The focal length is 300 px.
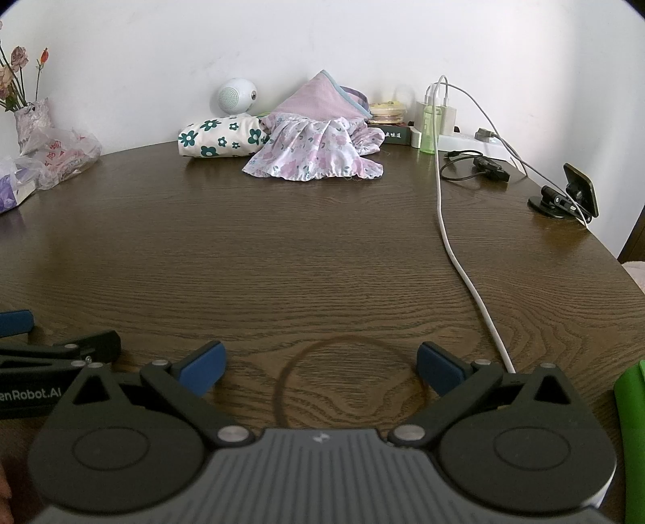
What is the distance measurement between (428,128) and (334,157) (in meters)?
0.241

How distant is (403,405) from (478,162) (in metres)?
0.416

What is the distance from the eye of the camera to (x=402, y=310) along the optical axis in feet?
0.628

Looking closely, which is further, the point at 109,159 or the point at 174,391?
the point at 109,159

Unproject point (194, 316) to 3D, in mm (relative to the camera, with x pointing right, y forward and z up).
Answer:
(-85, 184, -27)

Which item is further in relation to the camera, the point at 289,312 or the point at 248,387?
the point at 289,312

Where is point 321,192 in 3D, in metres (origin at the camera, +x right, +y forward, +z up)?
(-0.003, 0.332, 0.093)

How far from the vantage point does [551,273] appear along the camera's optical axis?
225mm

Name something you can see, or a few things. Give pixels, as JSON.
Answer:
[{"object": "white cable", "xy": [452, 254]}]

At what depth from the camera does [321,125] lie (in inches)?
13.80

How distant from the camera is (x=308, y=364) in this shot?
159mm

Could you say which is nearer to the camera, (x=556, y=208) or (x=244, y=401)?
(x=244, y=401)

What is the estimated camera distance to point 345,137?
346mm

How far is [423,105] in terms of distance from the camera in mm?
461

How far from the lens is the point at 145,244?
0.824ft

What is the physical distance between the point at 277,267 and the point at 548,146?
74.7 centimetres

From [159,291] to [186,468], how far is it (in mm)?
187

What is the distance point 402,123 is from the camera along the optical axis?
1.721ft
